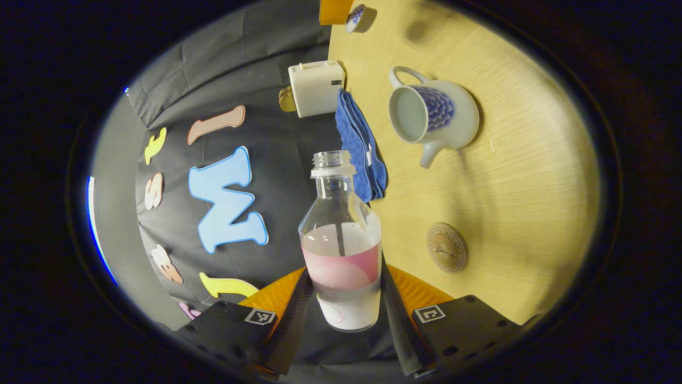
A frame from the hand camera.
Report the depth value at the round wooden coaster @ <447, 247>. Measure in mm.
Roughly 225 mm.
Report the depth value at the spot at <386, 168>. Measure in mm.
Roughly 386 mm.
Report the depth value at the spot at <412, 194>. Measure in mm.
Roughly 307 mm.
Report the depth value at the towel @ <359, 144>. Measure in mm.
Roughly 441 mm.
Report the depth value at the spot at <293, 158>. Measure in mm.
Roughly 560 mm.
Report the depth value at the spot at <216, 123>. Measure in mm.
Roughly 542 mm.
